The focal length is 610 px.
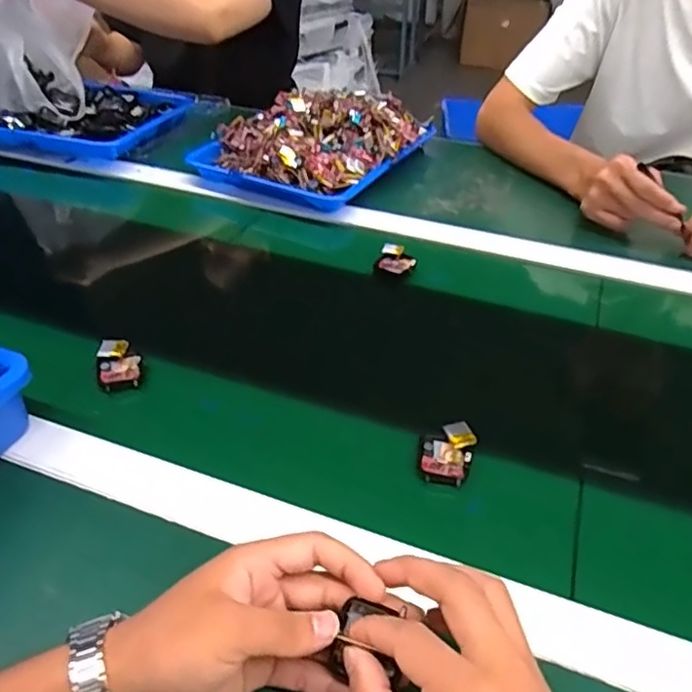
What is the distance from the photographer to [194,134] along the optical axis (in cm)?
93.3

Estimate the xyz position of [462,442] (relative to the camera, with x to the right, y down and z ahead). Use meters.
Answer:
(0.087, 0.072, 0.453)

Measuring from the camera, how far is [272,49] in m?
1.091

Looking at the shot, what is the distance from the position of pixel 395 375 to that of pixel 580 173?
24.55 inches

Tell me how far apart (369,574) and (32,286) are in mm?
1226

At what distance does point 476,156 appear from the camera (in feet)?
2.912

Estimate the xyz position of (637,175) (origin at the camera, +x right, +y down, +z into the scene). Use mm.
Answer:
(318, -185, 660)

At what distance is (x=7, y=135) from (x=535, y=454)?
95.1 cm

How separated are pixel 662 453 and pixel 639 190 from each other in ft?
2.515

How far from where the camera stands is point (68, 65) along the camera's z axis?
2.859ft

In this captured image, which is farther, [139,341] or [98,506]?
[139,341]

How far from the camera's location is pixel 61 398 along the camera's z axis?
533 millimetres

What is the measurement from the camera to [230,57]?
3.487ft

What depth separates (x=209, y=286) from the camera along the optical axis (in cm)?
140.4

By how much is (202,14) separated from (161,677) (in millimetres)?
837

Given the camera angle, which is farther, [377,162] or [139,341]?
[139,341]

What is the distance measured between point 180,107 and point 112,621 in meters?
0.798

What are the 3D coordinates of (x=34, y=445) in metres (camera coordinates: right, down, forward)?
(-0.230, 0.074, 0.448)

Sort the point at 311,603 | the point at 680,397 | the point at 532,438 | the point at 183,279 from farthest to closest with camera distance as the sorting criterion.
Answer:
the point at 183,279 > the point at 680,397 > the point at 532,438 > the point at 311,603

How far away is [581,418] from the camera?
1.010m

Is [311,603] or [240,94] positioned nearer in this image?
[311,603]

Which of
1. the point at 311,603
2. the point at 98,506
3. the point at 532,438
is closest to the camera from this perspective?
the point at 311,603

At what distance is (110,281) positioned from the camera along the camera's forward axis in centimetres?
130.4
